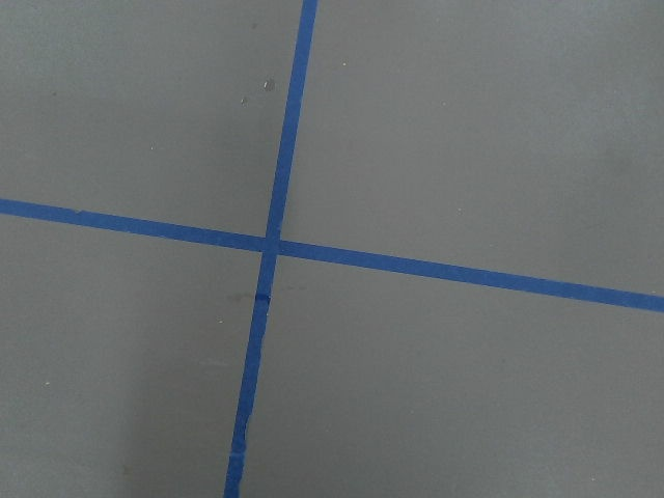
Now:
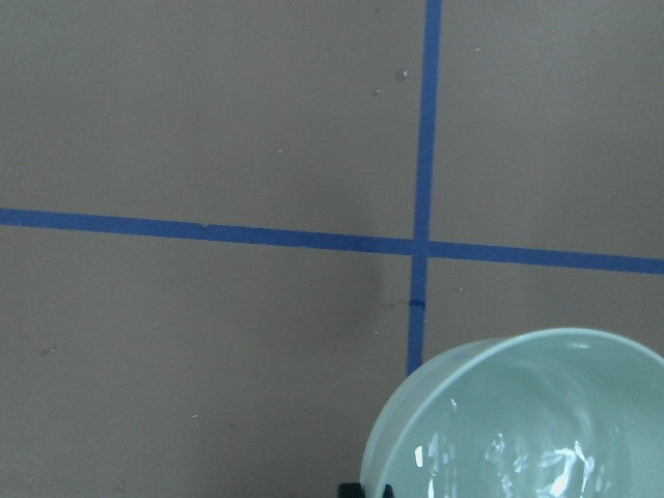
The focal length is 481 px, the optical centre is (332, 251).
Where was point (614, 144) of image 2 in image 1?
[471, 161]
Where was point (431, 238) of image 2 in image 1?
[282, 237]
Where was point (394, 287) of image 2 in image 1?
[243, 281]
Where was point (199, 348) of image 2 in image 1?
[60, 320]
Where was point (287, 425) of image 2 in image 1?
[130, 401]
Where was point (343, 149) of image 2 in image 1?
[208, 150]
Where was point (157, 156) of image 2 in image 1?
[43, 146]
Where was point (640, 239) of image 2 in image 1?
[491, 254]
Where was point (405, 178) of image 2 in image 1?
[262, 180]
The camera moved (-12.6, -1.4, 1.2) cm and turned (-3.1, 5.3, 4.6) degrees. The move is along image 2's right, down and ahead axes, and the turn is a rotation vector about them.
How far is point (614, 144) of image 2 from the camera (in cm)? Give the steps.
In image 1: (471, 161)
Lens distortion: small
Without the rotation = (471, 161) rotated by (3.1, -5.3, -4.6) degrees = (417, 127)
Parallax in x = 417 − 614 = -197 px
Pixels from centre = 417 − 332 = 85 px
Depth = (focal length × move right − pixels from centre × move ahead) ÷ parallax = (481 × (-12.6) − 85 × 1.2) ÷ (-197) = (-6060.6 − 102) ÷ (-197) = -6162.6 ÷ (-197) = 31.3 cm
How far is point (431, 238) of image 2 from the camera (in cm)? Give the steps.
In image 1: (282, 237)
Lens distortion: small
Without the rotation = (282, 237) rotated by (3.1, -5.3, -4.6) degrees = (234, 216)
Parallax in x = 234 − 431 = -197 px
Pixels from centre = 234 − 332 = -98 px
Depth = (focal length × move right − pixels from centre × move ahead) ÷ parallax = (481 × (-12.6) − (-98) × 1.2) ÷ (-197) = (-6060.6 − (-117.6)) ÷ (-197) = -5943 ÷ (-197) = 30.2 cm
